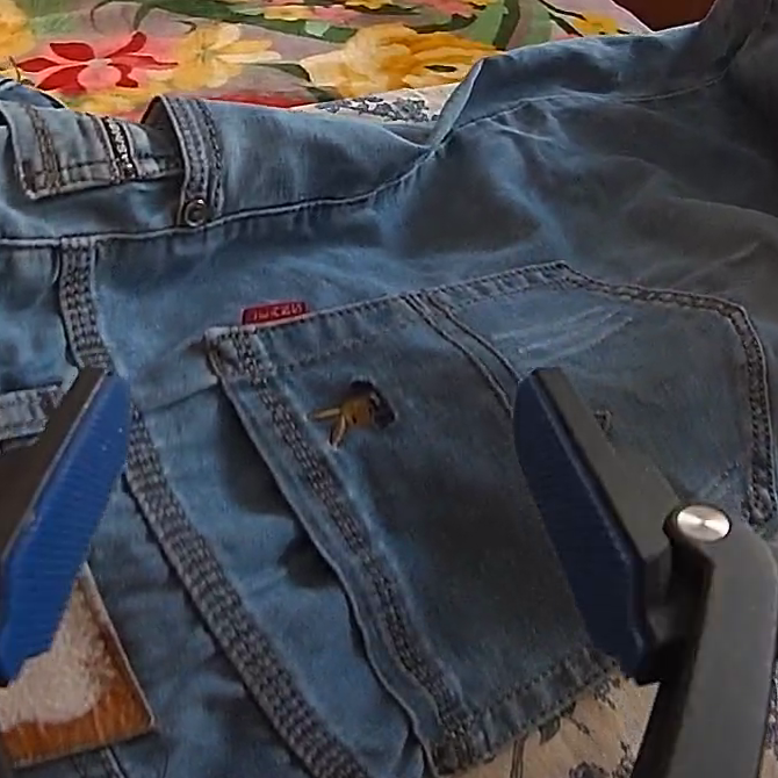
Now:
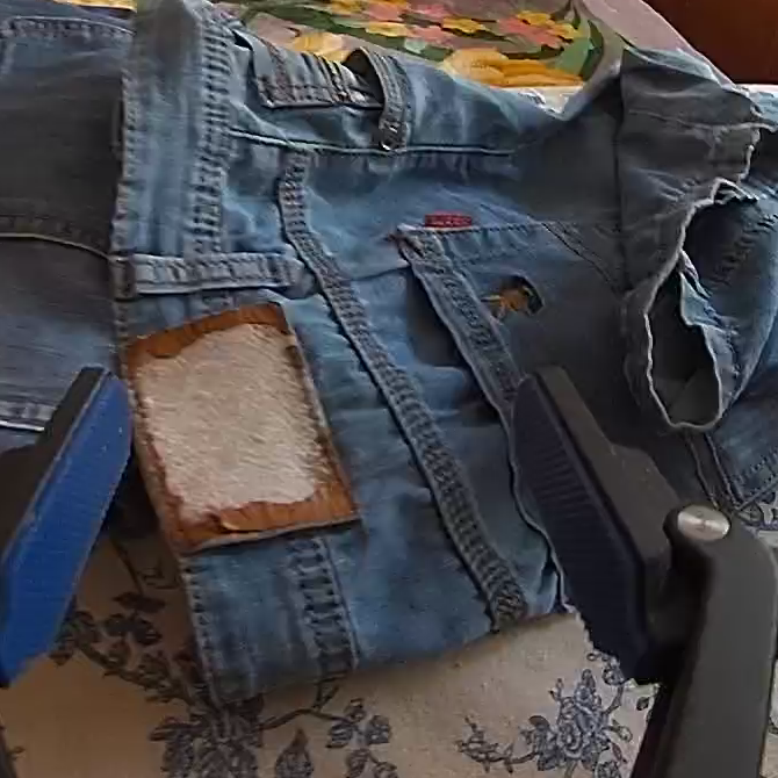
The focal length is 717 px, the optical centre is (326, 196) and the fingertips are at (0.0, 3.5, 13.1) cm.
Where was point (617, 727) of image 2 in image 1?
out of view
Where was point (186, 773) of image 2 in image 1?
out of view
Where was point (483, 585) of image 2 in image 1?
out of view
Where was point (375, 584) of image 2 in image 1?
out of view
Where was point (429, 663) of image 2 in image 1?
out of view
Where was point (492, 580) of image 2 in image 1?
[334, 771]
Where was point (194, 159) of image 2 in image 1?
out of view
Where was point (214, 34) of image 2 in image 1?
out of view
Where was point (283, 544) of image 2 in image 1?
[66, 764]
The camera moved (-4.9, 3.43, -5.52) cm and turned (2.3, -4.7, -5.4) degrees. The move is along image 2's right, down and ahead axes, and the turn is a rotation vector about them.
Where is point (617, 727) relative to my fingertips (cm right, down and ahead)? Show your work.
Match in image 1: out of view, so can't triangulate
Estimated depth ≈ 15.7 cm
Right of the camera ≈ 8.7 cm
Down from the camera ≈ 15.9 cm
From the fingertips = (right, down, depth) − fingertips = (8.7, 15.9, 15.7) − (0.0, 3.5, 13.1) = (8.7, 12.4, 2.6) cm
Between the fingers? no
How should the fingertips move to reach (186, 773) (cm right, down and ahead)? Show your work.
Match in image 1: out of view, so can't triangulate
Estimated depth ≈ 14.6 cm
Right of the camera ≈ -3.8 cm
Down from the camera ≈ 15.8 cm
From the fingertips = (right, down, depth) − fingertips = (-3.8, 15.8, 14.6) − (0.0, 3.5, 13.1) = (-3.8, 12.3, 1.5) cm
Between the fingers? no
